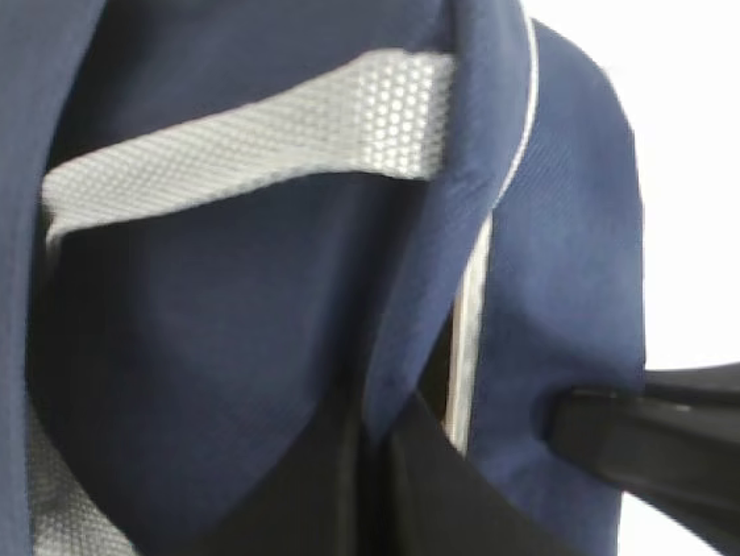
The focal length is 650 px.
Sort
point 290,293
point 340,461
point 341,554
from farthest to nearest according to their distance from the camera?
point 290,293, point 340,461, point 341,554

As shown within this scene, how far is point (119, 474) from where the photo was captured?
0.420 feet

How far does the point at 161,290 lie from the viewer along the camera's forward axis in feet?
0.389

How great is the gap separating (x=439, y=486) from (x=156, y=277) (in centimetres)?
6.6

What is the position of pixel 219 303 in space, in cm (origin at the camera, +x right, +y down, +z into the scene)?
(-2.8, 0.5, 11.9)

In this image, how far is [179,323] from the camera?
0.120 meters

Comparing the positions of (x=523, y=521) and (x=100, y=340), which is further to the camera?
(x=100, y=340)

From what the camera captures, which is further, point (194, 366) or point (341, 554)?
point (194, 366)

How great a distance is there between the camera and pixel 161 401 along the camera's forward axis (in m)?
0.124

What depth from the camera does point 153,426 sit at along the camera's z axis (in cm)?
12.6

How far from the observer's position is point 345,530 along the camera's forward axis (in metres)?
0.070

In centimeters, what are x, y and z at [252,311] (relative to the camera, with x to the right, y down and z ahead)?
(-2.2, 0.6, 11.8)

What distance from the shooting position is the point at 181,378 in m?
0.123

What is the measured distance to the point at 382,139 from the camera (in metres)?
0.098

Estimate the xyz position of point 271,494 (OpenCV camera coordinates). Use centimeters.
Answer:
(-1.2, 2.6, 7.7)

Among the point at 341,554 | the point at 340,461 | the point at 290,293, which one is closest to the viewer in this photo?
the point at 341,554

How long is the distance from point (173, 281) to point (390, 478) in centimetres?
5.5

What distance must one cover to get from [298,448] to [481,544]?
0.030 metres

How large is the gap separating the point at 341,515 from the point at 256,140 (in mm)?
58

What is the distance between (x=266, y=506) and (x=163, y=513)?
0.064 meters

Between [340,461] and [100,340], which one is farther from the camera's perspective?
[100,340]

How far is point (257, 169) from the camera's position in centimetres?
10.3

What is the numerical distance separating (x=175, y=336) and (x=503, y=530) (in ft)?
0.240
